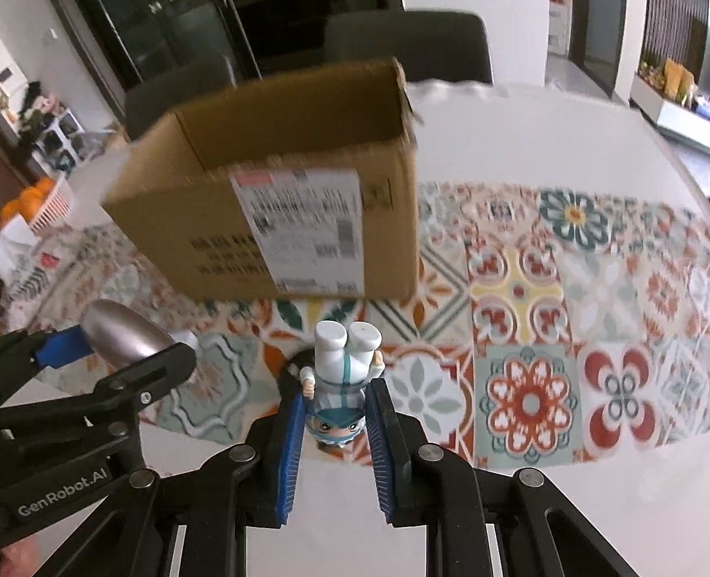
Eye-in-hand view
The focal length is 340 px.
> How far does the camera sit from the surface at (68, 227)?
16.9 in.
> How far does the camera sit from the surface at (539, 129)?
15.9 in.
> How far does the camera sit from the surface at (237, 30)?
44.0 in.
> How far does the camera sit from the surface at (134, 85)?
51.1 in.
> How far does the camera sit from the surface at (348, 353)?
4.5 in.
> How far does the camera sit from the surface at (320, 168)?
6.8 in.
